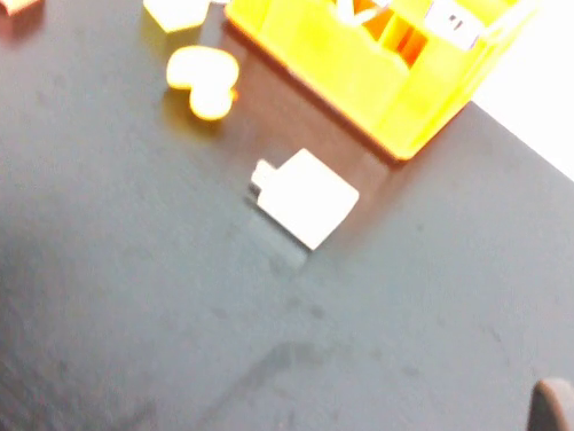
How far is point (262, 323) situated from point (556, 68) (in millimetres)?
354

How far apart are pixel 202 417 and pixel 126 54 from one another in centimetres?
28.3

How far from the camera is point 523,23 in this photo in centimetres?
52.9

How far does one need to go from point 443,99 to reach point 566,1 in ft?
0.506

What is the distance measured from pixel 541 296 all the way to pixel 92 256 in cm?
33.6

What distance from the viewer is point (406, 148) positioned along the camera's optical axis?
0.554 metres

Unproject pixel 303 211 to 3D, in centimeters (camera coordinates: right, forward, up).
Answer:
(1.1, 48.1, 0.3)

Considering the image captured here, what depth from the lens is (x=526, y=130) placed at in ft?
2.122

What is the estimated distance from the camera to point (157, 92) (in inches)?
20.55

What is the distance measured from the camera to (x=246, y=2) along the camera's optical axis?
0.574m

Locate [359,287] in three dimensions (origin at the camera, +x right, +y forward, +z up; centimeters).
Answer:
(5.0, 48.1, -5.0)

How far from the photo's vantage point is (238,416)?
399 mm

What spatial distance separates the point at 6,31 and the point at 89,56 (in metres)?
0.058

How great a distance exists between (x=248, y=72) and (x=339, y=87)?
0.075 metres

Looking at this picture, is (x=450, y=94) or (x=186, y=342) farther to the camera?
(x=450, y=94)

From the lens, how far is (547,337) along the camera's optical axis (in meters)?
0.513

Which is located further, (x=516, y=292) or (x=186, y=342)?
(x=516, y=292)

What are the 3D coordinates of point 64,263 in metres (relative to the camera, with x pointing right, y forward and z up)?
(-0.132, 0.419, -0.029)

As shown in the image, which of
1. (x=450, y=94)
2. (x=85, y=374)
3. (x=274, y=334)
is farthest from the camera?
(x=450, y=94)

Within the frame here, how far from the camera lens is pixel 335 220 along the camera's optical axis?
0.486m

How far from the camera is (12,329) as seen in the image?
1.263 feet

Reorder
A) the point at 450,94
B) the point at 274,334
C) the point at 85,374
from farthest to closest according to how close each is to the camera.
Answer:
the point at 450,94
the point at 274,334
the point at 85,374
